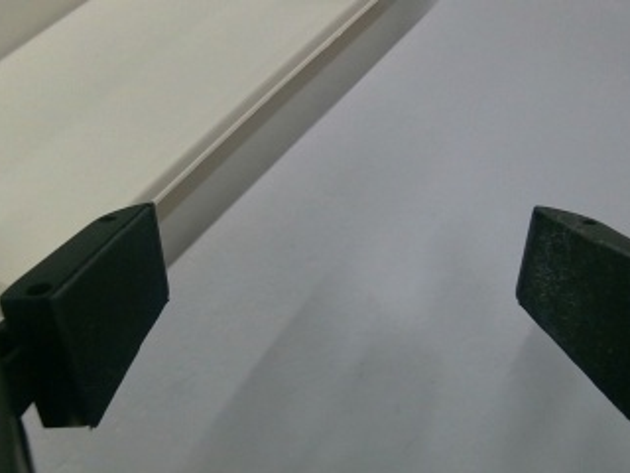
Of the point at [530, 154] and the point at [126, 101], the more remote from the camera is the point at [126, 101].
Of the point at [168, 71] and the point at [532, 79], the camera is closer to the point at [532, 79].
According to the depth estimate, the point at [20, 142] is 20.8 centimetres from the camera.
